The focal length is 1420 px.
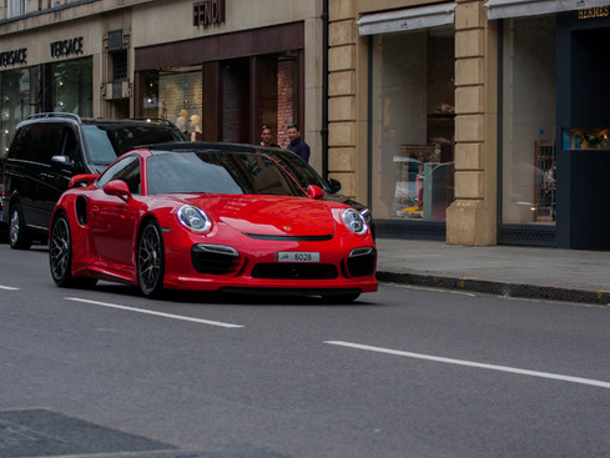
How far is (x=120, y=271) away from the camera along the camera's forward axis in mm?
13236

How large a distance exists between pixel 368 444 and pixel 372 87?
788 inches

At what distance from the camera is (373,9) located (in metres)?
25.1

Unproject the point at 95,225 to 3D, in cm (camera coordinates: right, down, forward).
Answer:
(-203, -4, 1377)

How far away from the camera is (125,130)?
825 inches

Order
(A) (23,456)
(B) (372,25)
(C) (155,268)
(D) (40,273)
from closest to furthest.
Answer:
1. (A) (23,456)
2. (C) (155,268)
3. (D) (40,273)
4. (B) (372,25)

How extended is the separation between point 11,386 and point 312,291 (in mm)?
5009

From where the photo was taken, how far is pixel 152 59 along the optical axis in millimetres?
33564

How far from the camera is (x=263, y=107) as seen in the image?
29.2m

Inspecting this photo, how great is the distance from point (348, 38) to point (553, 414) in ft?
63.9

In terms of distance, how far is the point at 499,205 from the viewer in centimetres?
2246

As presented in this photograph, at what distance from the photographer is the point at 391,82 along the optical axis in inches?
998

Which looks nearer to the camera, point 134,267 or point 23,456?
point 23,456

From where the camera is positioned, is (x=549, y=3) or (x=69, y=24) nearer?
(x=549, y=3)

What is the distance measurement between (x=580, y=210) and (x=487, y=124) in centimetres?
244

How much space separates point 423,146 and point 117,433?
62.1 feet

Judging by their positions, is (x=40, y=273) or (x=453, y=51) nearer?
(x=40, y=273)

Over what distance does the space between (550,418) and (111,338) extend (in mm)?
3862

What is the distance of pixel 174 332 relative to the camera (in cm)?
1006

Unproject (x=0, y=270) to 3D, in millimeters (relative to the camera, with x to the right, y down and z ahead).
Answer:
(-3621, 490, 16886)

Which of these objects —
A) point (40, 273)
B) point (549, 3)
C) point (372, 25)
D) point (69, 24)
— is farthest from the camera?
point (69, 24)

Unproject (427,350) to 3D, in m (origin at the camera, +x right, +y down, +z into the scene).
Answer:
(0.80, 0.79, 9.30)

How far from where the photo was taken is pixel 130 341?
952 centimetres
